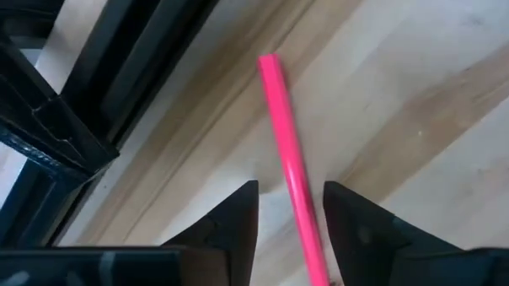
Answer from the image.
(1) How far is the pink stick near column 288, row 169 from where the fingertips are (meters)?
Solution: Around 0.012 meters.
